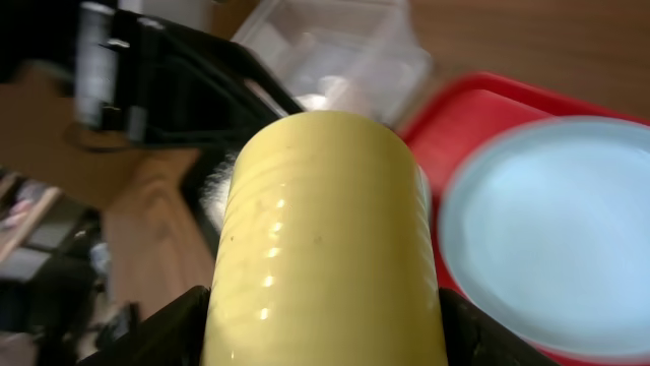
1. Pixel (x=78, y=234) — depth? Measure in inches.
89.4 inches.
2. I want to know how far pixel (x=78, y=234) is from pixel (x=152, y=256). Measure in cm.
216.2 centimeters.
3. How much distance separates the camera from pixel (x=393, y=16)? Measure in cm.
34.4 centimeters.
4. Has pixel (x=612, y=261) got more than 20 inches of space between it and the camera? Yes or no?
No.
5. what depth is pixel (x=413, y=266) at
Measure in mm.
81 millimeters.
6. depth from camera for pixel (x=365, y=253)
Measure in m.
0.075 meters.
